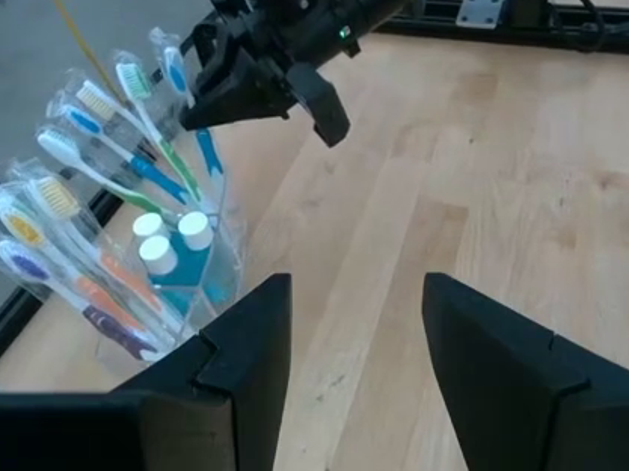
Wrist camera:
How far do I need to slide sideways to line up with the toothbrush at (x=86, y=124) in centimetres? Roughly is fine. left 18
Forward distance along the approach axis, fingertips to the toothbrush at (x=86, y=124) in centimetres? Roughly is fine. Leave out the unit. 26
